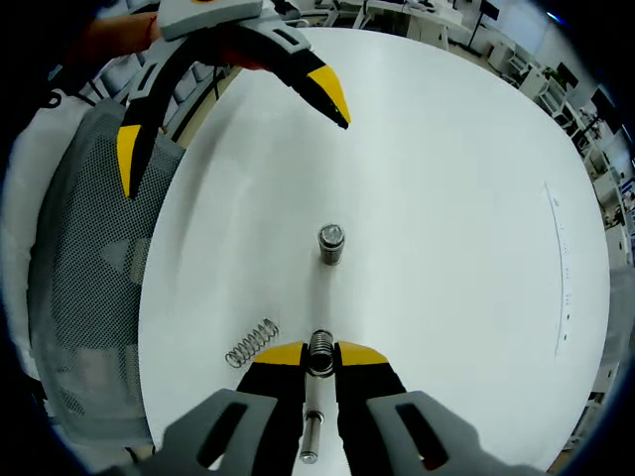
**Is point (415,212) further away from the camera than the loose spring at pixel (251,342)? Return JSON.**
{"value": true}

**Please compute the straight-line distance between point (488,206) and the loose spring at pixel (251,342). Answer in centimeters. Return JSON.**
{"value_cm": 28}

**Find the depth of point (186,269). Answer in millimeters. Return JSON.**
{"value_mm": 175}

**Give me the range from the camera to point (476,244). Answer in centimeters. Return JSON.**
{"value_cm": 17}

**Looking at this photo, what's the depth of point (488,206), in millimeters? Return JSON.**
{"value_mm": 183}

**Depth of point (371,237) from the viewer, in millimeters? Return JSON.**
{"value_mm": 178}

